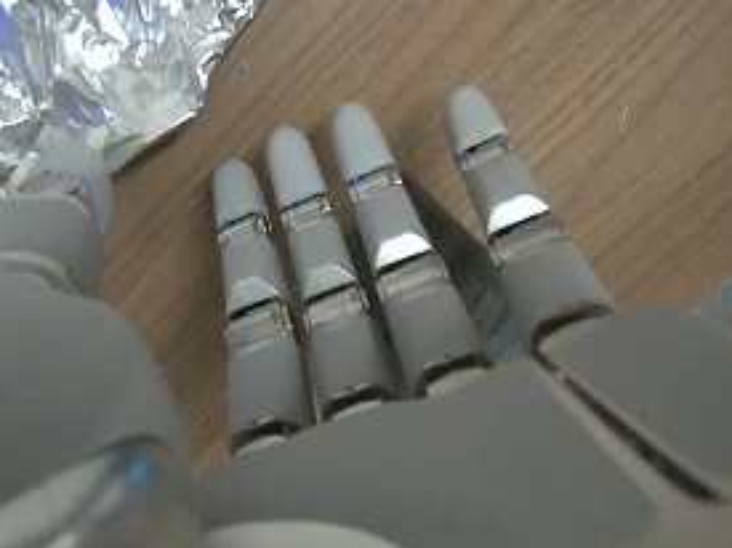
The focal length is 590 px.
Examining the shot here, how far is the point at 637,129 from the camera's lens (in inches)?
9.68

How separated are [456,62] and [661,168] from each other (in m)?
0.099

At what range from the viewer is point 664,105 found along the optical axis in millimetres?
245

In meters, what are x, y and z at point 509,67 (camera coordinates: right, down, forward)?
(0.050, -0.068, 0.221)

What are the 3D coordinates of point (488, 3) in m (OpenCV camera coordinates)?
(0.040, -0.086, 0.210)

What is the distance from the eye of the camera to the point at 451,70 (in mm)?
215

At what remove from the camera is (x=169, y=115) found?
0.181 meters

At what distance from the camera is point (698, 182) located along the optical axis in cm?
26.4

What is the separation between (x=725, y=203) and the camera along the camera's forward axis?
0.891ft

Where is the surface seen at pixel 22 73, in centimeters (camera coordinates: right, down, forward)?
(-10.4, -5.6, 16.5)

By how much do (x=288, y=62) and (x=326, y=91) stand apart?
16 millimetres

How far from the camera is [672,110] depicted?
0.809ft

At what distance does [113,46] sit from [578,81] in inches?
6.51

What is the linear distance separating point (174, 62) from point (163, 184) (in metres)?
0.042

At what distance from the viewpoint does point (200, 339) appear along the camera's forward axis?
0.757 ft

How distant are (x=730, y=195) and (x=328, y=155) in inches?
6.83

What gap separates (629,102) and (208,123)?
0.520 feet

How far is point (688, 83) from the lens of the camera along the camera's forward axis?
24.4cm
